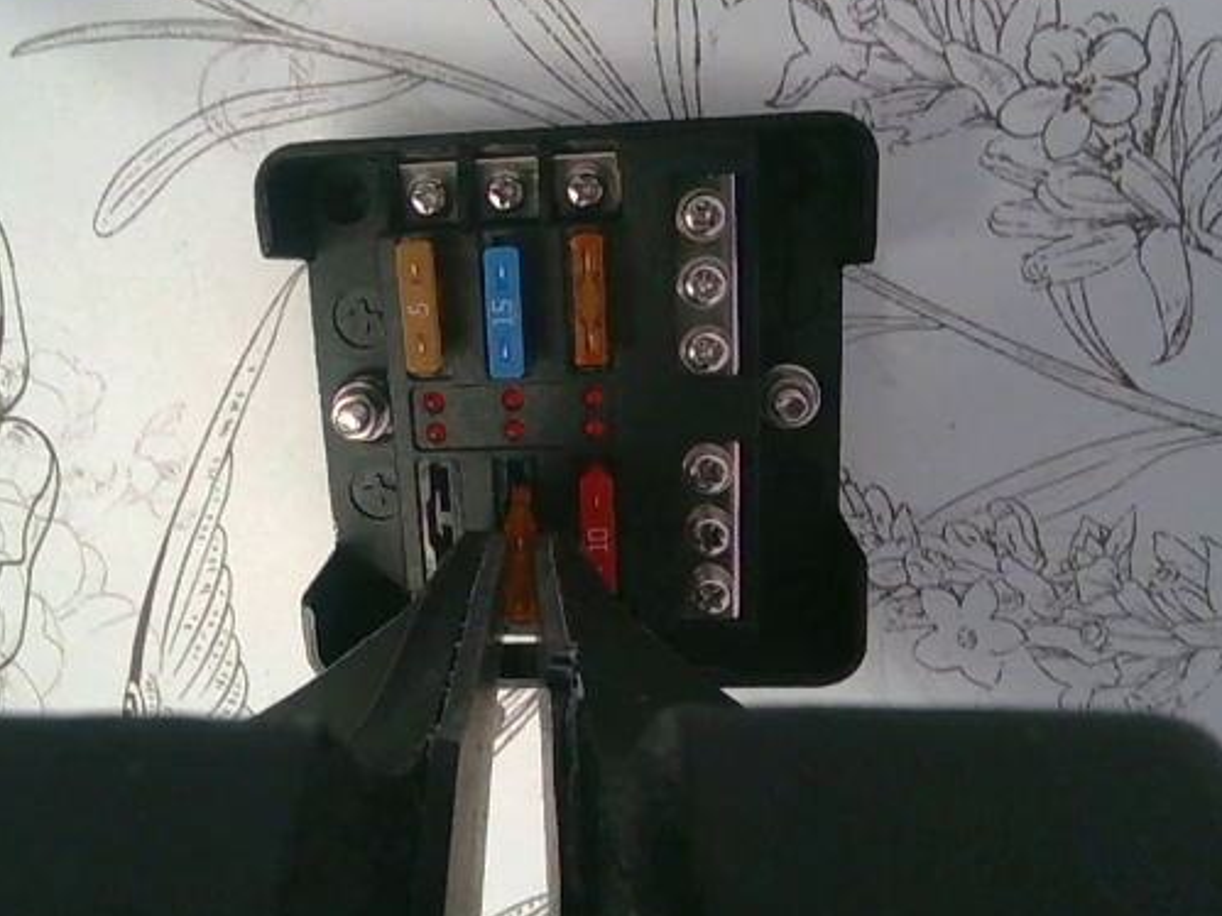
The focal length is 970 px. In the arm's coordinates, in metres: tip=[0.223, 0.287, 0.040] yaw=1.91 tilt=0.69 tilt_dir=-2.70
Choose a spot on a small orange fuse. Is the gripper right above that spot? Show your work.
Small orange fuse: pixel (520, 525)
Spot straight below the gripper: (495, 555)
Error right in the picture ≈ 0.004 m
Error up in the picture ≈ 0.005 m
Picture right, in the arm's axes = (cos(yaw), sin(yaw)) = (cos(1.91), sin(1.91)) = (-0.333, 0.943)
Picture up, in the arm's axes = (-sin(yaw), cos(yaw)) = (-0.943, -0.333)
Move = error right × picture right + error up × picture up = 0.004 × (-0.333, 0.943) + 0.005 × (-0.943, -0.333) = (-0.006, 0.002) m
Target = tip + move = (0.223, 0.287) + (-0.006, 0.002) = (0.217, 0.289) m
Distance to move = √((-0.006)² + 0.002²) = 0.006 m
Lined up (within 0.02 m)? 0.006 < 0.02, so yes
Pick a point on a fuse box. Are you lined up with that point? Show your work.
Fuse box: pixel (586, 317)
Spot straight below the gripper: (495, 555)
Error right in the picture ≈ 0.014 m
Error up in the picture ≈ 0.036 m
Picture right, in the arm's axes = (cos(yaw), sin(yaw)) = (cos(1.91), sin(1.91)) = (-0.333, 0.943)
Picture up, in the arm's axes = (-sin(yaw), cos(yaw)) = (-0.943, -0.333)
Move = error right × picture right + error up × picture up = 0.014 × (-0.333, 0.943) + 0.036 × (-0.943, -0.333) = (-0.039, 0.001) m
Target = tip + move = (0.223, 0.287) + (-0.039, 0.001) = (0.184, 0.288) m
Distance to move = √((-0.039)² + 0.001²) = 0.039 m
Lined up (within 0.02 m)? 0.039 ≥ 0.02, so no
